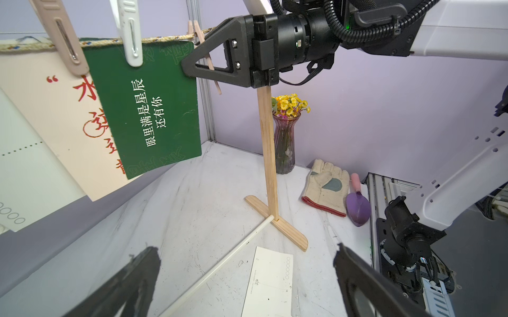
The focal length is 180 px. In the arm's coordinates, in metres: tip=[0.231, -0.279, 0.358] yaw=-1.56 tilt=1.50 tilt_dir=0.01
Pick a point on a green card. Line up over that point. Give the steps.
Green card: pixel (149, 95)
Where the gripper would land: below the image
Gap right in the image ≈ -0.107 m
Gap up in the image ≈ 0.142 m
Image right, in the arm's axes = (cos(yaw), sin(yaw)) = (cos(-1.56), sin(-1.56)) = (0.011, -1.000)
Image up, in the arm's axes = (-sin(yaw), cos(yaw)) = (1.000, 0.011)
Move = gap right × image right + gap up × image up = -0.107 × (0.011, -1.000) + 0.142 × (1.000, 0.011) = (0.141, 0.109) m
Target = tip + move = (0.231, -0.279) + (0.141, 0.109) = (0.372, -0.170) m
Distance to move = √(0.141² + 0.109²) = 0.178 m
Lined up to begin with (within 0.02 m)? 0.178 ≥ 0.02, so no
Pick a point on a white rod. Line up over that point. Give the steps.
White rod: pixel (207, 276)
Where the gripper would land: below the image
Gap right in the image ≈ -0.105 m
Gap up in the image ≈ 0.157 m
Image right, in the arm's axes = (cos(yaw), sin(yaw)) = (cos(-1.56), sin(-1.56)) = (0.011, -1.000)
Image up, in the arm's axes = (-sin(yaw), cos(yaw)) = (1.000, 0.011)
Move = gap right × image right + gap up × image up = -0.105 × (0.011, -1.000) + 0.157 × (1.000, 0.011) = (0.156, 0.107) m
Target = tip + move = (0.231, -0.279) + (0.156, 0.107) = (0.387, -0.172) m
Distance to move = √(0.156² + 0.107²) = 0.189 m
Lined up to begin with (within 0.02 m)? 0.189 ≥ 0.02, so no
